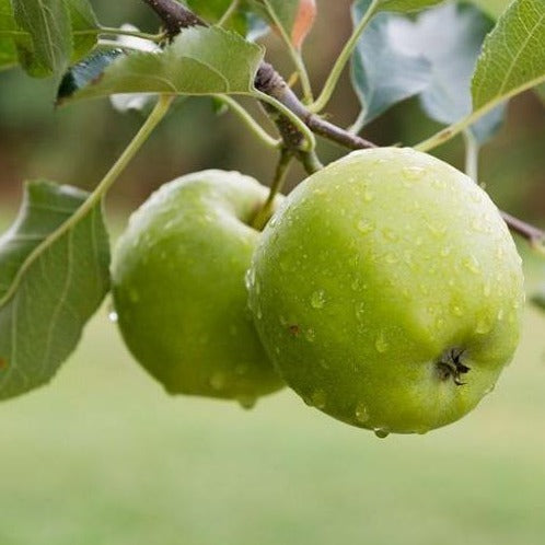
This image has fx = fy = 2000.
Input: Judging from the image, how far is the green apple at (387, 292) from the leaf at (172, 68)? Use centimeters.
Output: Around 7.7 cm.
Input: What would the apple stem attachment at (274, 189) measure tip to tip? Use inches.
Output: Around 1.0 in.
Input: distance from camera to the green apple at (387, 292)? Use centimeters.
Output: Around 49.9 cm.
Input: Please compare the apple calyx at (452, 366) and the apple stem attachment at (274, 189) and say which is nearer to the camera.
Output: The apple calyx.
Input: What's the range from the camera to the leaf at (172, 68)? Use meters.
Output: Around 0.485 m.
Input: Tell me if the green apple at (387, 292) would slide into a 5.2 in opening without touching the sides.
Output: Yes.
